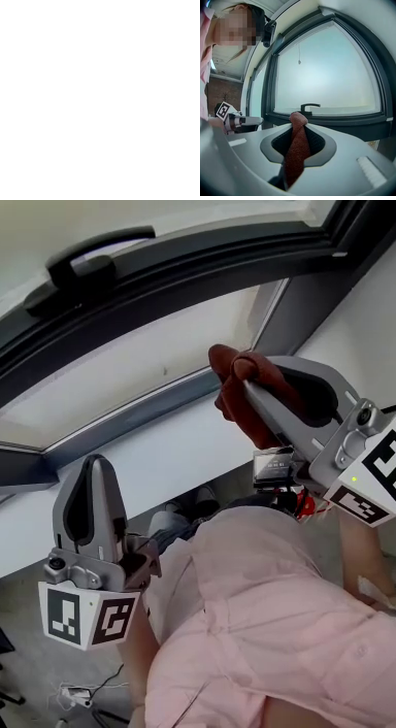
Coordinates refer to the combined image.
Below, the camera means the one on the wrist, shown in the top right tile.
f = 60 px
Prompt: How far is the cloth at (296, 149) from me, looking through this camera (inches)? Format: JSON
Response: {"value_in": 3.1}

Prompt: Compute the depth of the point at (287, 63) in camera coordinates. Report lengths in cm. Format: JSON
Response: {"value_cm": 55.3}

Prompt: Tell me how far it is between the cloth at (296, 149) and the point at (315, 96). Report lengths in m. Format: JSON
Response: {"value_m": 0.291}

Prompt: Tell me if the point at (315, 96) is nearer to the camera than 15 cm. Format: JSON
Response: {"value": false}

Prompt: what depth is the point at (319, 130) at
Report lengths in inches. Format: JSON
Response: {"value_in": 2.9}

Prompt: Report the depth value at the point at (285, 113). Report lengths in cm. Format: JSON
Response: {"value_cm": 44.6}

